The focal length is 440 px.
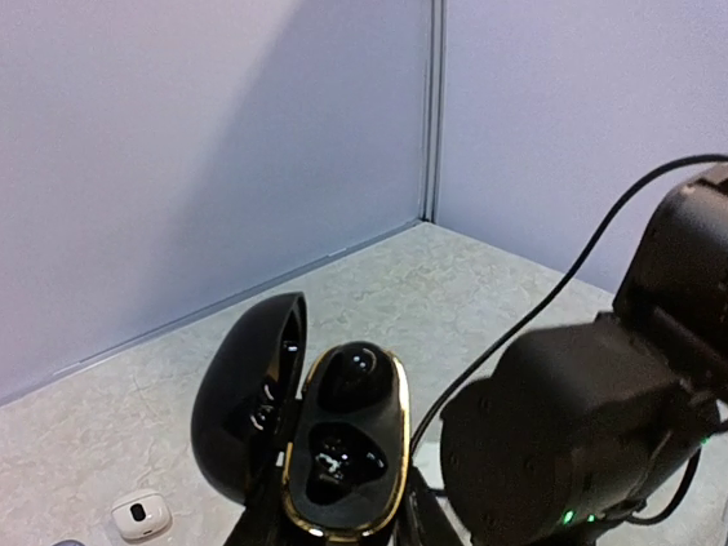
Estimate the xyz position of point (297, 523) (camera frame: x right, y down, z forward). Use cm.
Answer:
(-1.0, 4.1, 6.4)

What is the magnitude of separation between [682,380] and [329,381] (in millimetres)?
114

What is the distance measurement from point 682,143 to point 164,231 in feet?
2.693

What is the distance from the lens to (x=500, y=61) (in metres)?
0.761

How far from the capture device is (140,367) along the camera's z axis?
518mm

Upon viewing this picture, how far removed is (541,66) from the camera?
707 mm

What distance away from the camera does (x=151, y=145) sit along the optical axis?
0.510 metres

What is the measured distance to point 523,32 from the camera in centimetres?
70.4

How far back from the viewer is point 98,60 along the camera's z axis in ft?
1.360

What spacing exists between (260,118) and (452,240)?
1.489 feet

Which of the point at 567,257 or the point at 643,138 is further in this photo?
the point at 567,257

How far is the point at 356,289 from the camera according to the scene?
0.704 metres

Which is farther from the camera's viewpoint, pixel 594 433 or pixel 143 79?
pixel 143 79

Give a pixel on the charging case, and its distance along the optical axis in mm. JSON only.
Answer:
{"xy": [345, 453], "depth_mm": 77}

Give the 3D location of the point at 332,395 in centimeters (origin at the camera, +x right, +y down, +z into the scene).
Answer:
(-0.6, 2.6, 8.9)

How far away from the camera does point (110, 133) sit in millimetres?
463

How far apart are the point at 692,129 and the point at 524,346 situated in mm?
698

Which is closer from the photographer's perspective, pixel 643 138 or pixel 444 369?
pixel 444 369

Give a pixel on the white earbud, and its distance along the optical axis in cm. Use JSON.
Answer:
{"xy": [141, 514], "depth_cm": 31.6}
